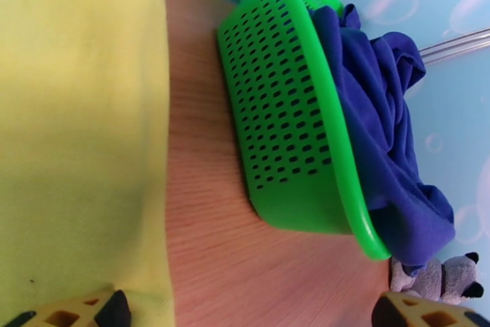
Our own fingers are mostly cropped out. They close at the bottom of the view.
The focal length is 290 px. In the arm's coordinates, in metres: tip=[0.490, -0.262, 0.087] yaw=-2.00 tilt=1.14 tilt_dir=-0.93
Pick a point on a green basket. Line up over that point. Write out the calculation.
Green basket: at (301, 175)
Where the gripper would land: (156, 305)
Error right in the picture ≈ 0.057 m
Error up in the picture ≈ 0.080 m
Picture right, in the arm's axes = (cos(yaw), sin(yaw)) = (cos(-2.00), sin(-2.00)) = (-0.416, -0.909)
Picture up, in the arm's axes = (-sin(yaw), cos(yaw)) = (0.909, -0.416)
Move = error right × picture right + error up × picture up = 0.057 × (-0.416, -0.909) + 0.080 × (0.909, -0.416) = (0.049, -0.085) m
Goal = tip + move = (0.490, -0.262) + (0.049, -0.085) = (0.539, -0.347) m
Distance to move = √(0.049² + (-0.085)²) = 0.098 m
Lined up before the move (within 0.02 m)? 0.098 ≥ 0.02, so no
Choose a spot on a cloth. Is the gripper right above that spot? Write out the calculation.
Cloth: at (374, 72)
Where the gripper would land: (156, 305)
Error right in the picture ≈ 0.088 m
Error up in the picture ≈ 0.159 m
Picture right, in the arm's axes = (cos(yaw), sin(yaw)) = (cos(-2.00), sin(-2.00)) = (-0.416, -0.909)
Picture up, in the arm's axes = (-sin(yaw), cos(yaw)) = (0.909, -0.416)
Move = error right × picture right + error up × picture up = 0.088 × (-0.416, -0.909) + 0.159 × (0.909, -0.416) = (0.108, -0.146) m
Goal = tip + move = (0.490, -0.262) + (0.108, -0.146) = (0.598, -0.408) m
Distance to move = √(0.108² + (-0.146)²) = 0.182 m
Lined up (within 0.02 m)? 0.182 ≥ 0.02, so no
